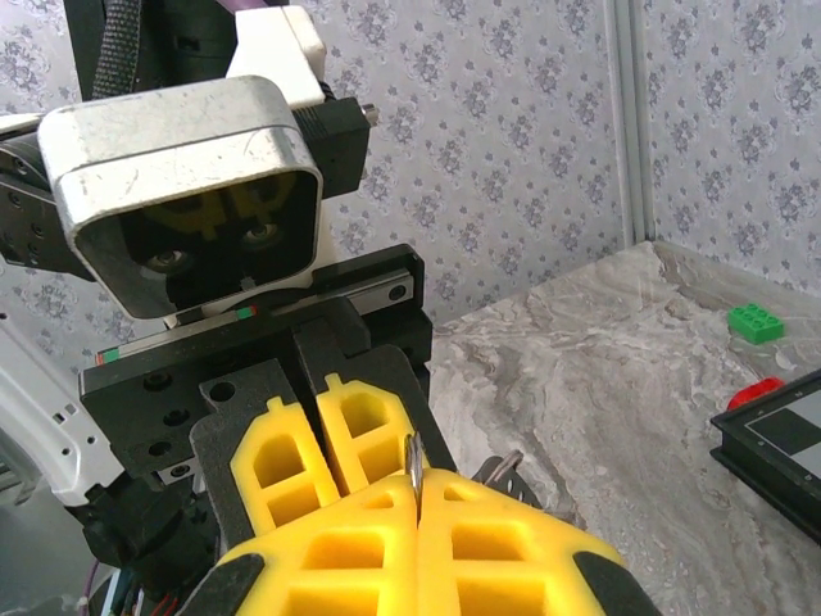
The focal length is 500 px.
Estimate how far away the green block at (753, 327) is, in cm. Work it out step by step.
Physical span: about 3.9 cm
Endpoints: (746, 338), (765, 310)
Span in the image = sqrt((765 - 746)^2 + (338 - 310)^2) = 34 px
Depth = focal length * physical span / span in the image = 500 * 3.9 / 34 = 57.4 cm
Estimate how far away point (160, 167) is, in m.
0.079
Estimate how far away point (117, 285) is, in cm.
9.1
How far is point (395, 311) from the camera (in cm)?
16.8
